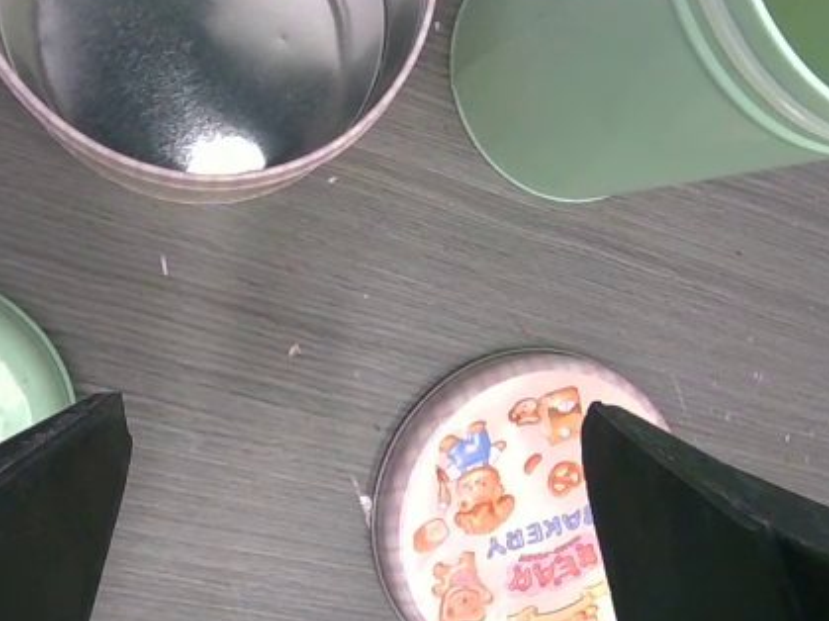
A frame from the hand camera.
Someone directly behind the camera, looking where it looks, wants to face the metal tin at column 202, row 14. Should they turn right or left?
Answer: Left
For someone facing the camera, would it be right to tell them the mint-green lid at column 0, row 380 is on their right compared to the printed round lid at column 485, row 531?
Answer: Yes
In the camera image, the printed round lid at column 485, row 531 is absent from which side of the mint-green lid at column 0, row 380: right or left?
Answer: Left
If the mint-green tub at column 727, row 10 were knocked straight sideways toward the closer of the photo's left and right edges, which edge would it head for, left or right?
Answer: Right
